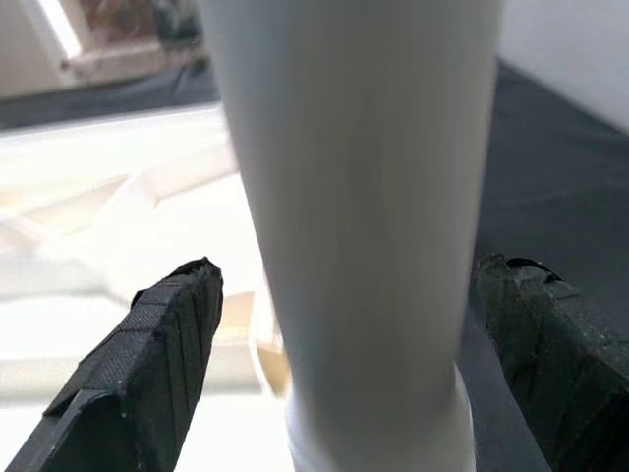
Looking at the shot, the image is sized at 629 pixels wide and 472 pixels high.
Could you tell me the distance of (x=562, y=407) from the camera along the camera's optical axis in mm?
69

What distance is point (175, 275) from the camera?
91 mm

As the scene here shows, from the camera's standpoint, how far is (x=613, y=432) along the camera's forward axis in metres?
0.062

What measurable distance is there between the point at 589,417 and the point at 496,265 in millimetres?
36

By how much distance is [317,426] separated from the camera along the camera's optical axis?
90 mm

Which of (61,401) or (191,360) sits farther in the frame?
(191,360)

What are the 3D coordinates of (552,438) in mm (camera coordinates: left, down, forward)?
(-43, 38, 72)

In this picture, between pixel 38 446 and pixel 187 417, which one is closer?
pixel 38 446

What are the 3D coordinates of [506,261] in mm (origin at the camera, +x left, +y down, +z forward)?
(-45, 7, 93)

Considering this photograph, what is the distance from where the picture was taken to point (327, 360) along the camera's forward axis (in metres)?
0.080

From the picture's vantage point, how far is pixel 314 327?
3.09 inches

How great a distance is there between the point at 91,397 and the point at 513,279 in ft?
0.266

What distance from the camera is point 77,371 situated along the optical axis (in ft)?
0.207

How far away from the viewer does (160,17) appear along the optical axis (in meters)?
0.896

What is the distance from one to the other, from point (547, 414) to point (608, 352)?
19 mm

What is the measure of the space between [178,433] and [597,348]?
0.076 meters

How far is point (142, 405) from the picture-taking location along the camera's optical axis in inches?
2.48

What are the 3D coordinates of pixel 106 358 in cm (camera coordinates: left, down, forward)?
(3.4, 2.0, 6.3)

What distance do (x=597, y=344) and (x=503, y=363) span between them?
27mm
